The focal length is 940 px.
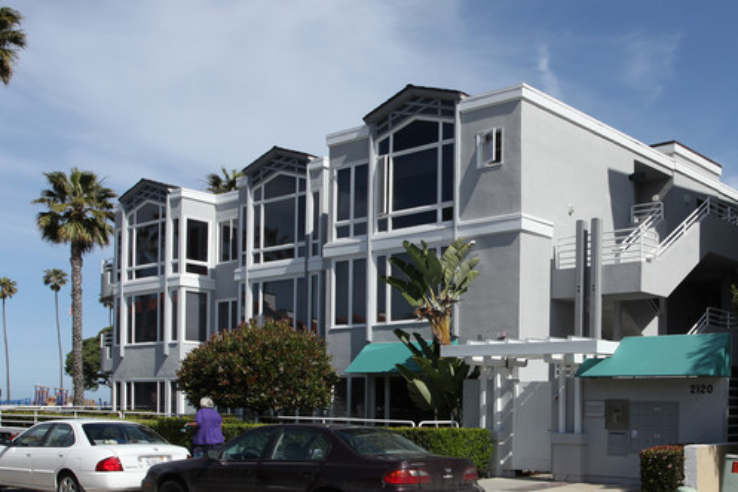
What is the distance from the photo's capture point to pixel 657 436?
57.8 feet

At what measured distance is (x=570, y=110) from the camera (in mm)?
24131

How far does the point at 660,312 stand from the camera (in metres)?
23.5

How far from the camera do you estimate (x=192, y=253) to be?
1291 inches

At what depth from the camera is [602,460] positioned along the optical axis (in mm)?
18083

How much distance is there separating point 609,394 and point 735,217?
12086 millimetres

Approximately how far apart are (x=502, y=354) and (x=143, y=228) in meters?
18.8

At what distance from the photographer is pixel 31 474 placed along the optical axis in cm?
1523

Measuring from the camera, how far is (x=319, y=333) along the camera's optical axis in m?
27.2

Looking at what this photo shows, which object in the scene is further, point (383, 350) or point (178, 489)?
point (383, 350)

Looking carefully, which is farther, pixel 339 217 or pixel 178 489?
pixel 339 217

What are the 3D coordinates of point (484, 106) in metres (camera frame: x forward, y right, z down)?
(23.17, 2.85, -3.43)

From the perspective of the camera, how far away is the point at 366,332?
25.1 meters

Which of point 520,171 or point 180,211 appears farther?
point 180,211

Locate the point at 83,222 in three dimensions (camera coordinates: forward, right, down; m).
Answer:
(39.74, -11.86, -0.98)

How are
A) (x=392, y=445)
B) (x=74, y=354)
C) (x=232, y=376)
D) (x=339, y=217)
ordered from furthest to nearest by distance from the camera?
(x=74, y=354) → (x=339, y=217) → (x=232, y=376) → (x=392, y=445)

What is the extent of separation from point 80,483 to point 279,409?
8.35m

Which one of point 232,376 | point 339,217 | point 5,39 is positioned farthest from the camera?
point 5,39

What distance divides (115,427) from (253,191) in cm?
1569

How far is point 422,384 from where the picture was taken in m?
20.6

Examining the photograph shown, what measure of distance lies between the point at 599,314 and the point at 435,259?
406cm

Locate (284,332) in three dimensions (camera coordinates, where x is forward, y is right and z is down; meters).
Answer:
(22.61, -2.02, 2.06)

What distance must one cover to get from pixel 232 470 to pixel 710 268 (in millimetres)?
18532
